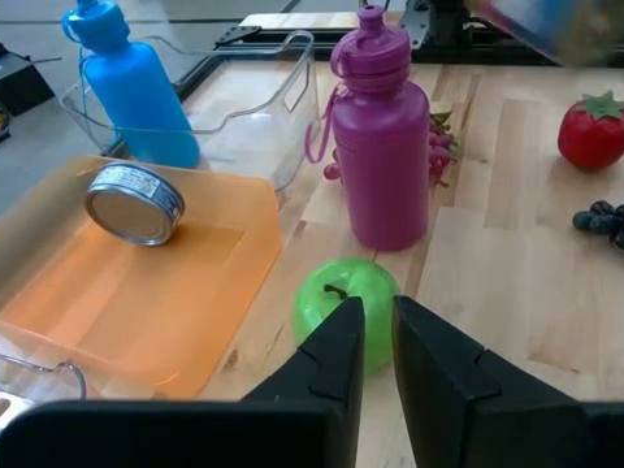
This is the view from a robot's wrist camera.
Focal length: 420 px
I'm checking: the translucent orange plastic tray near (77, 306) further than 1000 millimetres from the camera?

Nope.

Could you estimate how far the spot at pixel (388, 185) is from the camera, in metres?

I'd estimate 0.320 metres.

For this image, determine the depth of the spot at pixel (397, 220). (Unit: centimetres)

Roughly 34.9 centimetres from the viewpoint.

